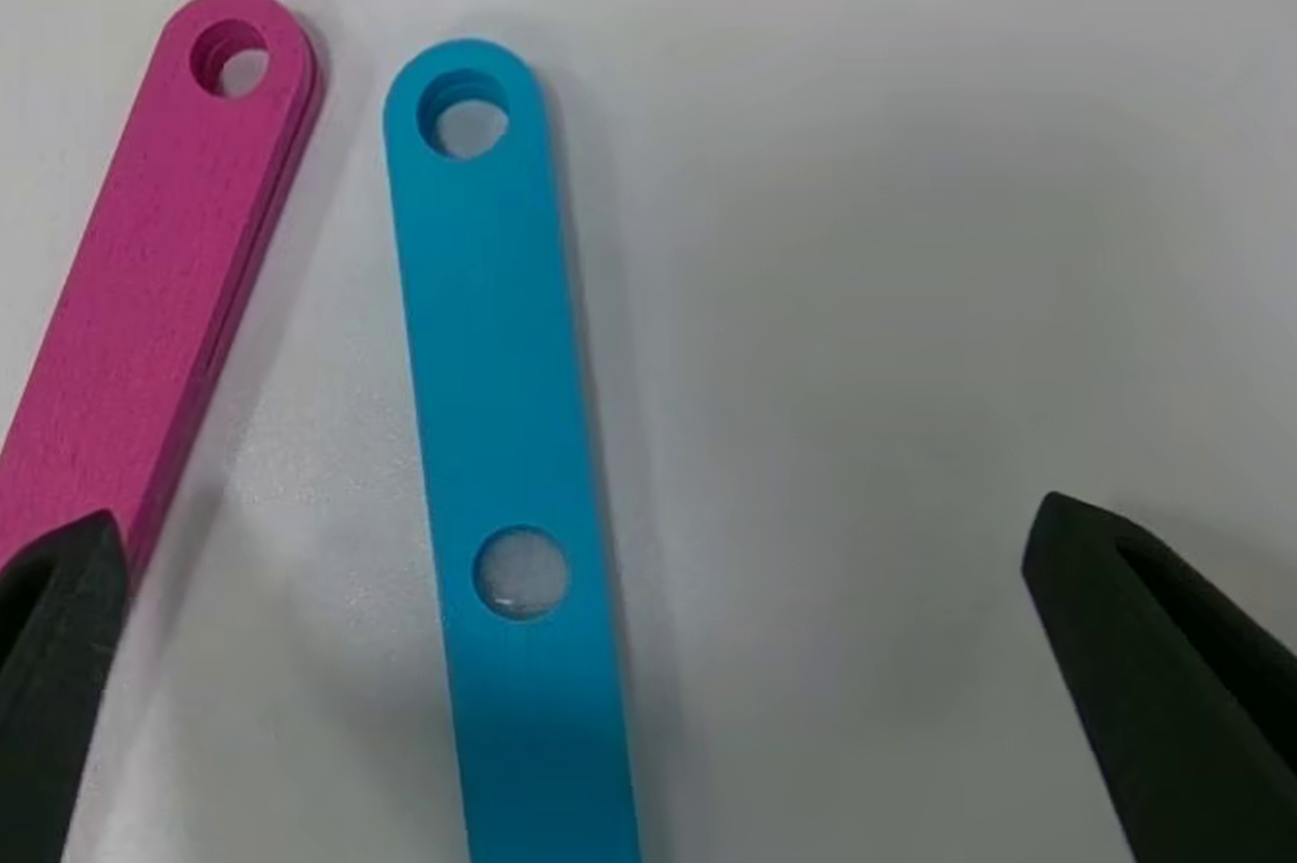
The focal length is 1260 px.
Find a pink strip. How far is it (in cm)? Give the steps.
Pixel: (184, 218)
Endpoints: (61, 296), (221, 357)
Apparent size = √((221 − 61)² + (357 − 296)²) = 171 px
Actual size ≈ 1.9 cm
Depth = focal length × actual size ÷ apparent size = 1260 × 1.9 ÷ 171 = 14.0 cm
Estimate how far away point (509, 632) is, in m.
0.13
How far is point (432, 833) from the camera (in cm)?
13.8
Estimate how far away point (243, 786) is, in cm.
14.0
